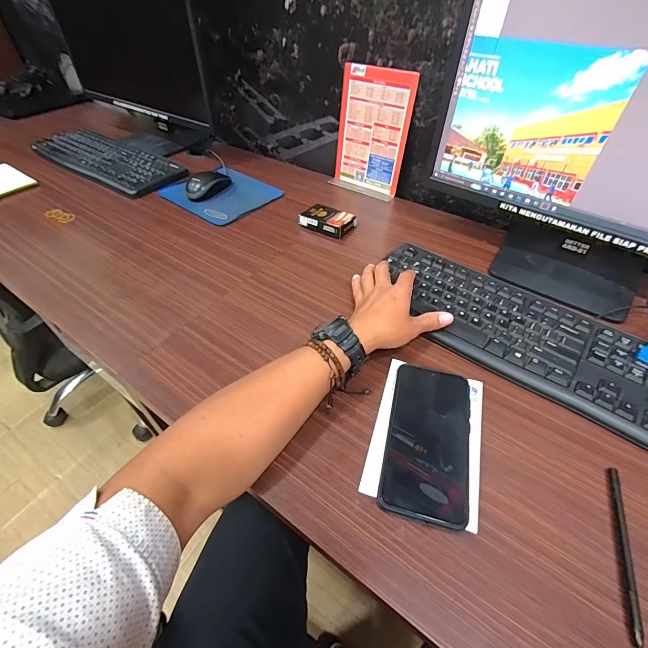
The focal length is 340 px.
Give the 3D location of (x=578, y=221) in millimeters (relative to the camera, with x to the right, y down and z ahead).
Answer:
(356, -144, 477)

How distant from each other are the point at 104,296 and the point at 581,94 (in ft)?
2.236

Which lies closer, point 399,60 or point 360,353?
point 360,353

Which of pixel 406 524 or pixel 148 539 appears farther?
pixel 406 524

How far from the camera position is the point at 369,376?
0.411 metres

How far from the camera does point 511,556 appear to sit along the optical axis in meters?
0.287

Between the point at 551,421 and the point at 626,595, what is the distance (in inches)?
5.79

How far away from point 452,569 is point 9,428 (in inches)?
59.81

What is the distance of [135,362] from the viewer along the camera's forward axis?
0.431m

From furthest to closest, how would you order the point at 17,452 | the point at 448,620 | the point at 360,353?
the point at 17,452 → the point at 360,353 → the point at 448,620

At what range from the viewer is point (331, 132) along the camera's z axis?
74.8 cm

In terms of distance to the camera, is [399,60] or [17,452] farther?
[17,452]

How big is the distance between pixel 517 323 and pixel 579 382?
3.81 inches

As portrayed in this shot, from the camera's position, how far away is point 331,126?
741 millimetres

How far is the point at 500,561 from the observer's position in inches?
11.24

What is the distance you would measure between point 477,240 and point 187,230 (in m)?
0.526

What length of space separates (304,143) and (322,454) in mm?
731

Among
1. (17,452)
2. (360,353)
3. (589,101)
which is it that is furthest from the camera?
(17,452)

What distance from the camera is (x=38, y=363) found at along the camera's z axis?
853mm

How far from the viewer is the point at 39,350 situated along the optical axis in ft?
2.783

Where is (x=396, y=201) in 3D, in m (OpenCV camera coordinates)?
(0.154, -0.260, 0.727)

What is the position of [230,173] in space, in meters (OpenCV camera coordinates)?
(-0.213, -0.345, 0.780)

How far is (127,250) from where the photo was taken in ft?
1.912
